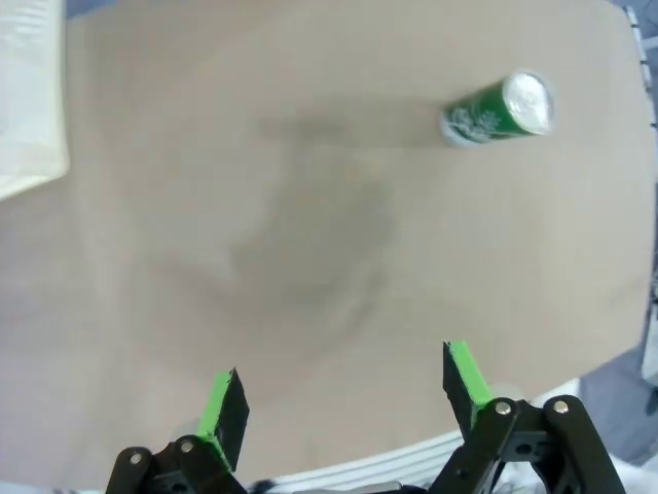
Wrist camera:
Of point x=547, y=364 and the can near x=499, y=108, the one farther from the camera is point x=547, y=364.
The Shopping basket near x=30, y=103 lies at roughly 10.0 in from the camera.
The real-world distance between the Shopping basket near x=30, y=103 and point x=167, y=35 is approximately 5.9 in.
By my estimate, point x=506, y=255 is 17.0 in from the camera.
A straight line from point x=506, y=255 to the can near x=499, y=108 would be 8.8 in long.
Of point x=167, y=35 and point x=579, y=134, the one farther from the camera is point x=579, y=134.
The straight-line distance between point x=40, y=95 and point x=437, y=327 is 19.5 in.
The actual distance between point x=547, y=364 and point x=229, y=90 is close to 21.9 in.
